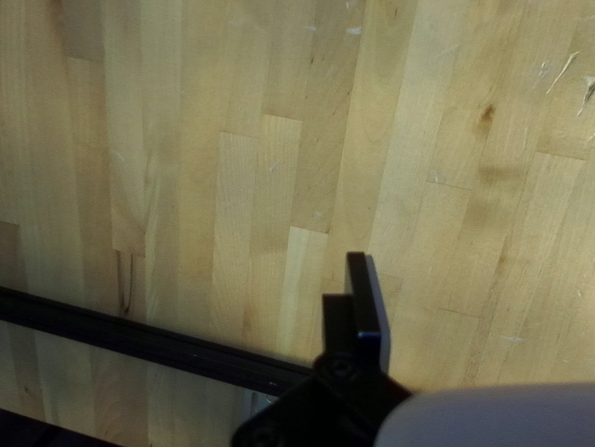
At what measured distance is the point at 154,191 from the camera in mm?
380

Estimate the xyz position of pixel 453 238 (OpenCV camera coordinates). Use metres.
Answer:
(0.102, 0.010, 0.337)

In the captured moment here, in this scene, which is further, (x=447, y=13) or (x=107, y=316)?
(x=107, y=316)

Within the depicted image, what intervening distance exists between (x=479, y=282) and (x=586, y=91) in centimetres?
13.2

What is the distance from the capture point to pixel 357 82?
0.314 m

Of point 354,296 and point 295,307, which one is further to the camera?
point 295,307

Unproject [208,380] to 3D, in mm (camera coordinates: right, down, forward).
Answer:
(-76, 135, 441)

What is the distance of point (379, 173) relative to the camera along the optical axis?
332 millimetres

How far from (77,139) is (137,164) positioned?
0.160ft

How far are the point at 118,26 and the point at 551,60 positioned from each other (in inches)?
10.39

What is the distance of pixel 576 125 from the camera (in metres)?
0.292

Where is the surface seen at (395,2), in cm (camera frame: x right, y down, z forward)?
(5.5, -12.4, 29.2)

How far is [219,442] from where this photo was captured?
468 mm

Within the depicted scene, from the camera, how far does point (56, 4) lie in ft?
1.127

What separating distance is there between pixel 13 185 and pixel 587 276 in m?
0.422

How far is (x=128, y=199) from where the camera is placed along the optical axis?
15.30 inches

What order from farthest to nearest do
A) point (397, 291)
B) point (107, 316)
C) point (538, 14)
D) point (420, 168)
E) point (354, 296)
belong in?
point (107, 316)
point (397, 291)
point (420, 168)
point (538, 14)
point (354, 296)

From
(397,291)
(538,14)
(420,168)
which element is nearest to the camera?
(538,14)

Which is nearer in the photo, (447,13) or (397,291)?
(447,13)

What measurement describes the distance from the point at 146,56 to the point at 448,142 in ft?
0.660

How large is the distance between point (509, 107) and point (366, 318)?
0.229 m

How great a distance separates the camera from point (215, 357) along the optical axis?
1.342 feet

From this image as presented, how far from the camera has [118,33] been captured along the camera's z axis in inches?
13.41
